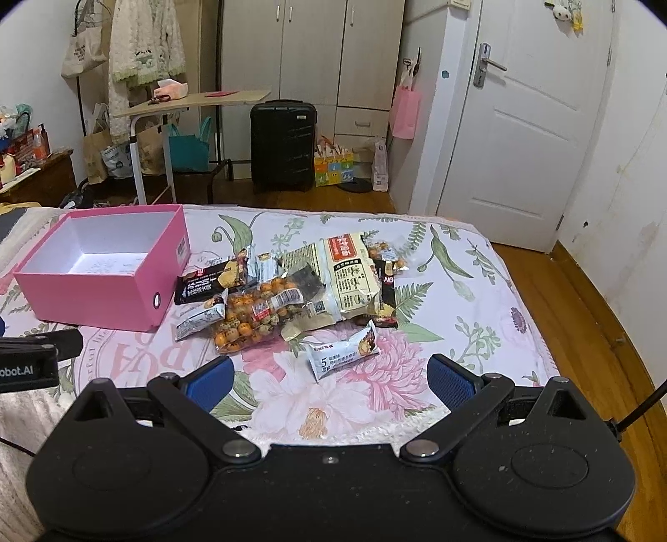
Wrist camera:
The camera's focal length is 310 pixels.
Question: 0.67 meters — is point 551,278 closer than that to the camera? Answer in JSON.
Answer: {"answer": false}

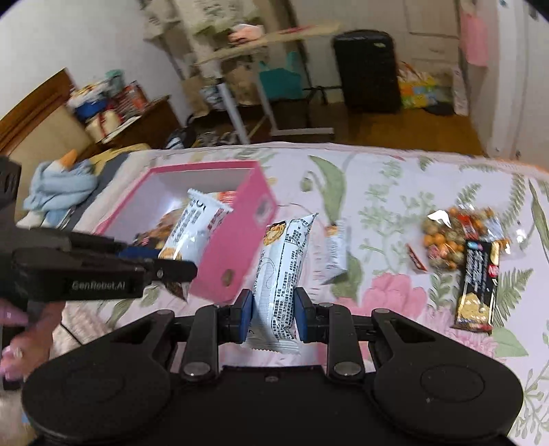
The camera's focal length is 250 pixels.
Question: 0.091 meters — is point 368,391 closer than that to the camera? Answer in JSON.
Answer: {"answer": true}

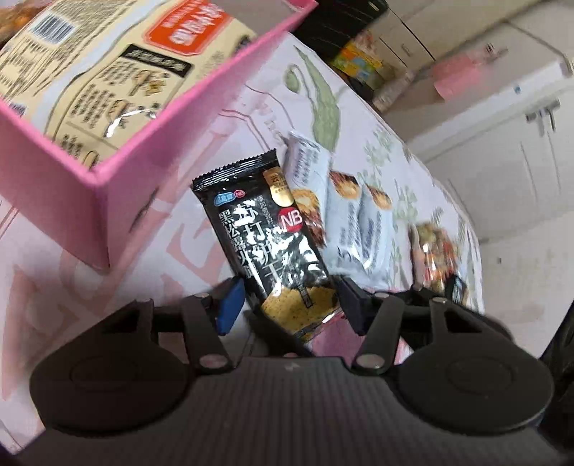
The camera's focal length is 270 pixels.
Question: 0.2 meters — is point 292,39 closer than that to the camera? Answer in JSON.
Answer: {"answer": false}

